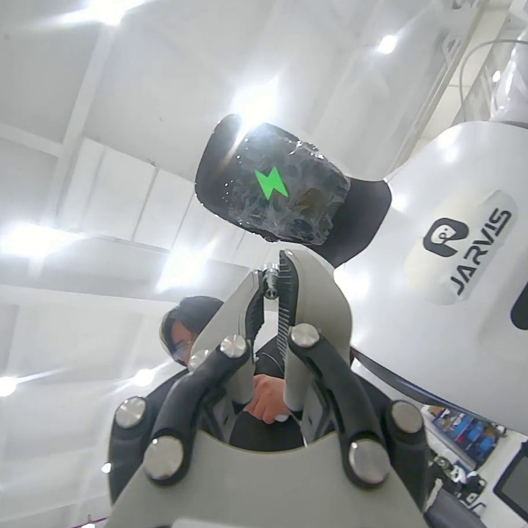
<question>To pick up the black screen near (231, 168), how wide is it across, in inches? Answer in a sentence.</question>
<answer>Edge to edge, the black screen near (231, 168) spans 6.1 inches.</answer>
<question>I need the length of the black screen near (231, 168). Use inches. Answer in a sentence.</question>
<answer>The estimate for the length of the black screen near (231, 168) is 8.8 inches.</answer>
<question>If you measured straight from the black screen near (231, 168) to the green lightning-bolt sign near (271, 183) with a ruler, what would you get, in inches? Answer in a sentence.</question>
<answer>The distance from the black screen near (231, 168) to the green lightning-bolt sign near (271, 183) is 2.5 inches.</answer>
